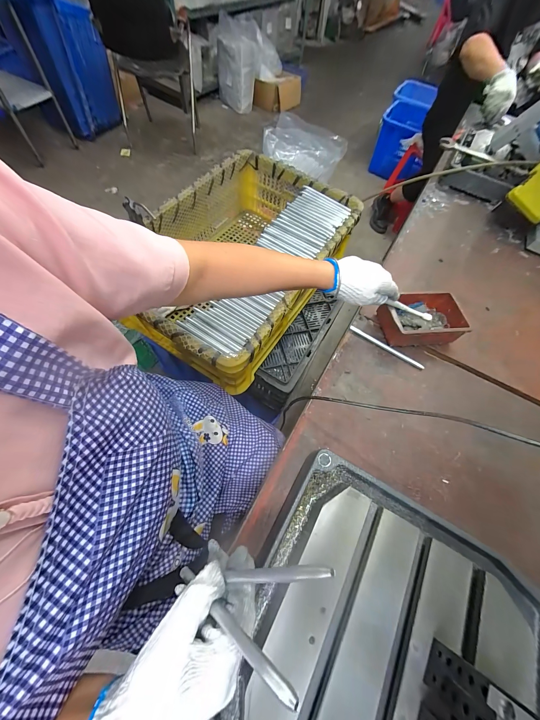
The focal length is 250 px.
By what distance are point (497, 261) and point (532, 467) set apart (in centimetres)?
48.8

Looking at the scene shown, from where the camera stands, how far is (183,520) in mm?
332

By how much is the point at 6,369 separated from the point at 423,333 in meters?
0.51

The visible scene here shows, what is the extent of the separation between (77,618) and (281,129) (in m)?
1.82

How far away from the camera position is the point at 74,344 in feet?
0.62

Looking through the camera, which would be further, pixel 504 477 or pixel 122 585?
pixel 504 477

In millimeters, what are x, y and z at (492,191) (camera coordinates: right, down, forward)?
(624, -472, 711)

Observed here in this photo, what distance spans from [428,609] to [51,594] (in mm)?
332

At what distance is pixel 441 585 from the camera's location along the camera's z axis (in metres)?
0.26

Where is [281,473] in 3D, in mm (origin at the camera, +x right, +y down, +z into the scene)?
(17, 165, 369)

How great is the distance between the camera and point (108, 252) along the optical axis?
20.4cm

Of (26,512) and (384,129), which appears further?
(384,129)

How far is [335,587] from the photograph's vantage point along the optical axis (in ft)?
0.85

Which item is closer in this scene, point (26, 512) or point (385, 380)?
point (26, 512)

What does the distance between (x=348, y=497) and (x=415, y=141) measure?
6.289 ft

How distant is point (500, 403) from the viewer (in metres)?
0.44

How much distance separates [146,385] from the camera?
0.26m

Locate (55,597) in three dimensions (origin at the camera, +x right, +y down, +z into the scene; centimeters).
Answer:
(-14.8, 16.4, 17.5)

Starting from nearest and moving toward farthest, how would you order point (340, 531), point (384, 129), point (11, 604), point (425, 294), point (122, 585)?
point (11, 604) < point (122, 585) < point (340, 531) < point (425, 294) < point (384, 129)

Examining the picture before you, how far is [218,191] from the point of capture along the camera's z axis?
74.4 cm

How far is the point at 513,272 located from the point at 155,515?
0.86 metres

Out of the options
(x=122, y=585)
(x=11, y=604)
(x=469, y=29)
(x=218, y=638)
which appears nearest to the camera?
(x=11, y=604)

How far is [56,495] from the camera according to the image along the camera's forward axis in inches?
7.02
